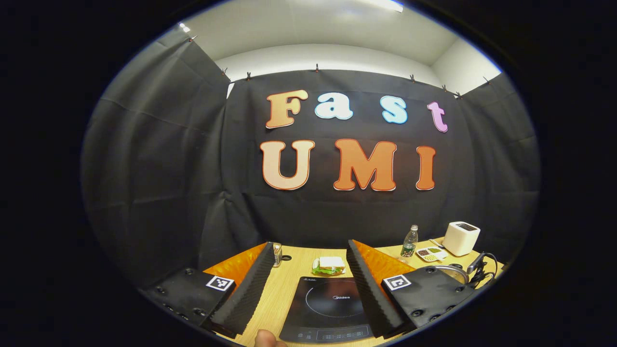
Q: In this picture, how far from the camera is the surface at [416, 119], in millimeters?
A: Maybe 766 mm.
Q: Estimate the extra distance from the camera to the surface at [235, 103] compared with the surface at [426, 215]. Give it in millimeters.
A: About 254 mm.
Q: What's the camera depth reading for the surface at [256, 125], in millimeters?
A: Estimated at 937 mm.
